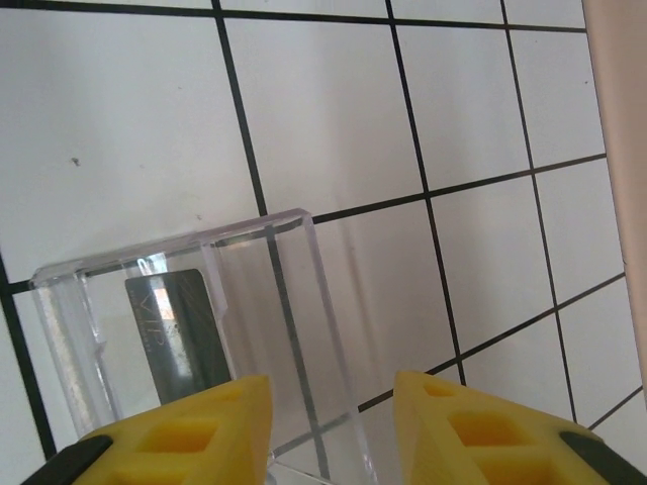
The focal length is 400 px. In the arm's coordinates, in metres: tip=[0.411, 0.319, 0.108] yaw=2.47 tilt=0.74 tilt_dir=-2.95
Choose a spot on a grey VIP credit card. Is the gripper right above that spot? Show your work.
Grey VIP credit card: at (169, 302)
Going straight down, the gripper lands at: (223, 341)
Error right in the image ≈ -0.025 m
Error up in the image ≈ 0.019 m
Image right, in the arm's axes = (cos(yaw), sin(yaw)) = (cos(2.47), sin(2.47)) = (-0.783, 0.622)
Image up, in the arm's axes = (-sin(yaw), cos(yaw)) = (-0.622, -0.783)
Move = error right * image right + error up * image up = -0.025 * (-0.783, 0.622) + 0.019 * (-0.622, -0.783) = (0.008, -0.030) m
Goal = tip + move = (0.411, 0.319) + (0.008, -0.030) = (0.419, 0.289) m
Length of the move = sqrt(0.008^2 + (-0.030)^2) = 0.031 m
Lined up (within 0.02 m)? 0.031 >= 0.02, so no
